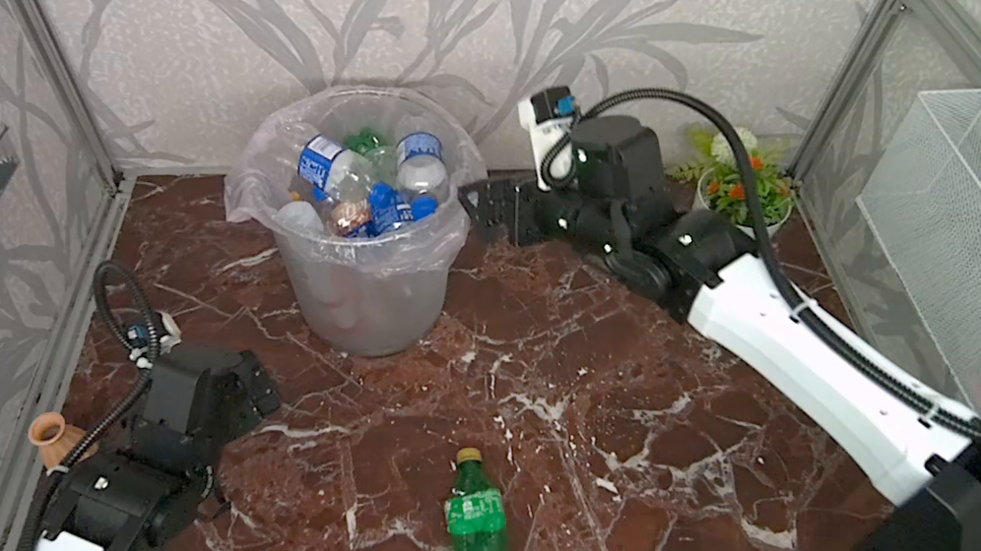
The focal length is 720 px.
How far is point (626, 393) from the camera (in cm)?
97.1
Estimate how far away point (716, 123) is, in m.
0.63
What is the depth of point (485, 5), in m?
1.04
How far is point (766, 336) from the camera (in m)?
0.51
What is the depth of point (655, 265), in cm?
55.3
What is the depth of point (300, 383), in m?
0.98
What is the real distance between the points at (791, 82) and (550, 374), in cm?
61.3
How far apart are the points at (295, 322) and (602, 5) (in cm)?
63.3
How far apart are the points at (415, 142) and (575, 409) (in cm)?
41.2
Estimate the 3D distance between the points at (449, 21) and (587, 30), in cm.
20.6
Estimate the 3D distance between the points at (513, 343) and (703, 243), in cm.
49.5
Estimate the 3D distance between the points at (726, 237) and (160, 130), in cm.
95.2
